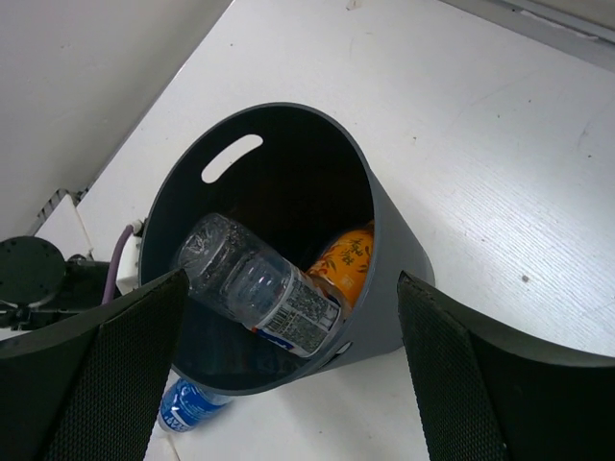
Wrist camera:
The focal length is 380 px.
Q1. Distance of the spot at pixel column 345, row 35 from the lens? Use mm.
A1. approx. 570 mm

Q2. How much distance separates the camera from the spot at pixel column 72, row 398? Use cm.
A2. approx. 7.8 cm

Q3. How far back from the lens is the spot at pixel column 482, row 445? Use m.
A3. approx. 0.077 m

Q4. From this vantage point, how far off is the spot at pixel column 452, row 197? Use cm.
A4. approx. 43.0 cm

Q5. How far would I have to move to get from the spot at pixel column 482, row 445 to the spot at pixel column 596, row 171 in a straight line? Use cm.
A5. approx. 39.8 cm

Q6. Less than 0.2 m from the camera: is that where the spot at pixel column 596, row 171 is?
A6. no

